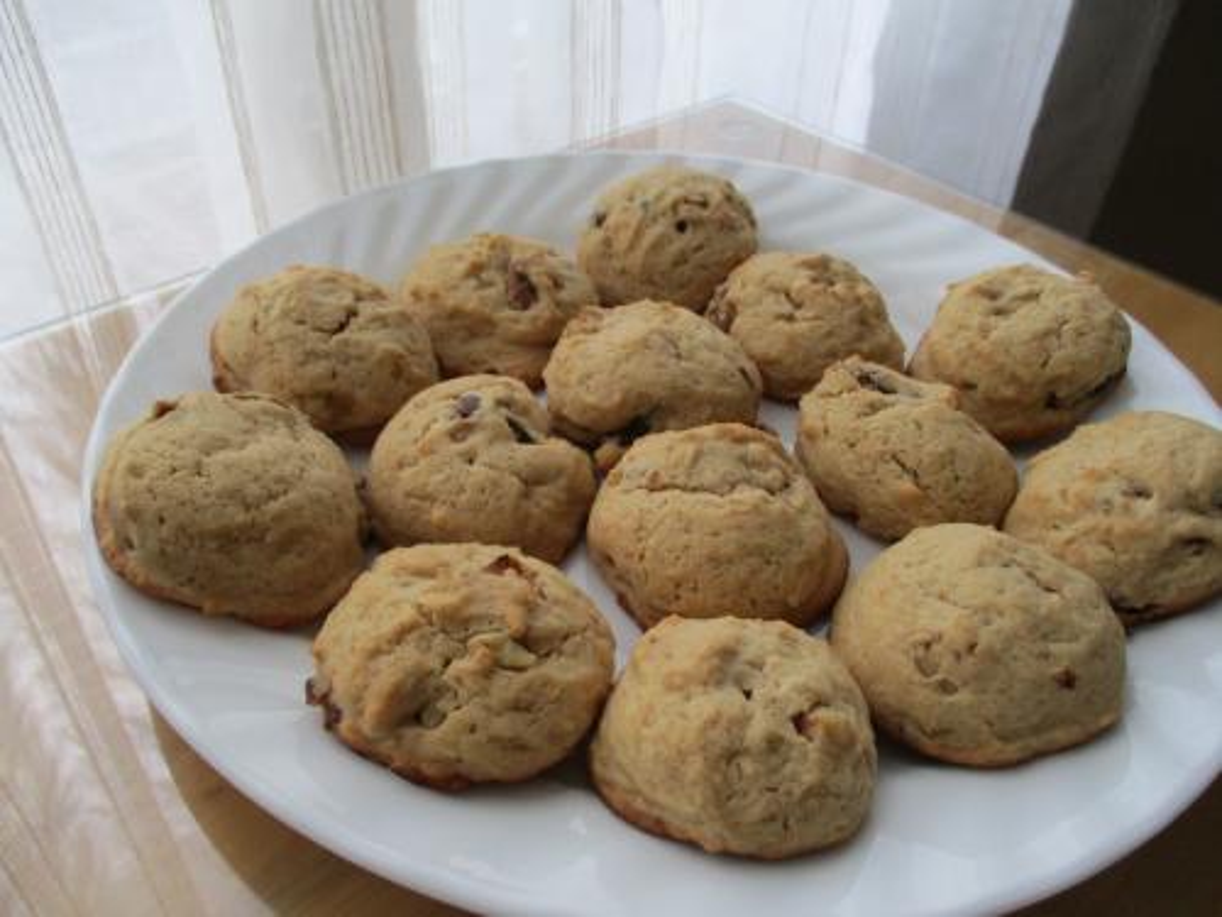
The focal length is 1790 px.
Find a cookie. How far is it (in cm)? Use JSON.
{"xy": [463, 666], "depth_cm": 36.1}
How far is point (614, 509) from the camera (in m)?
0.410
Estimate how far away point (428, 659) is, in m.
0.362
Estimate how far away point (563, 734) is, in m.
0.363
